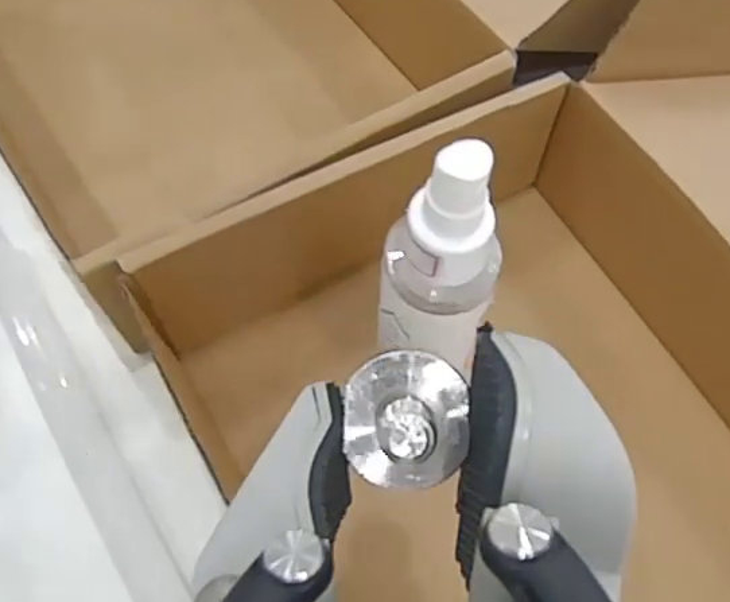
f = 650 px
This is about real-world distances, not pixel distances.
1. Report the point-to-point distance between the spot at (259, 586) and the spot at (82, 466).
Around 8.8 inches
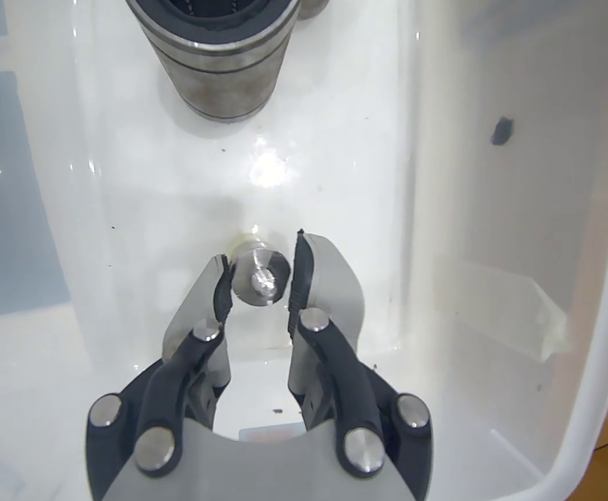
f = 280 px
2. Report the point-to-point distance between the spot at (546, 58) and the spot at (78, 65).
Around 7.5 inches
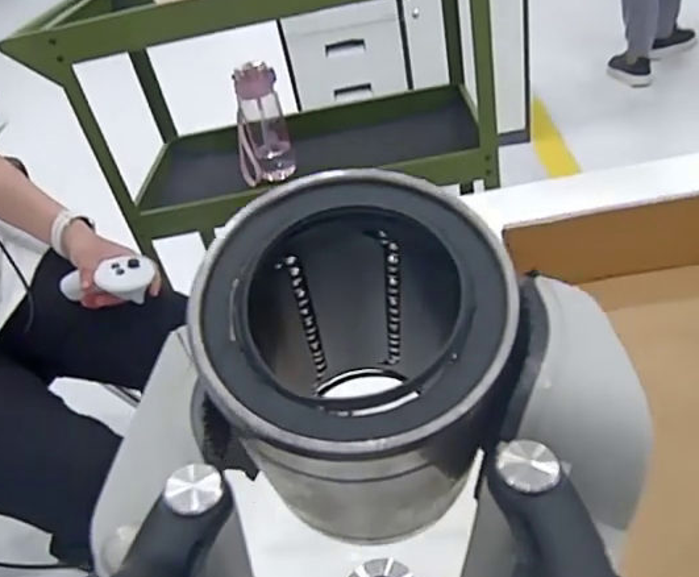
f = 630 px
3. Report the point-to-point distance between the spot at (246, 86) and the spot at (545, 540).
Around 46.1 inches
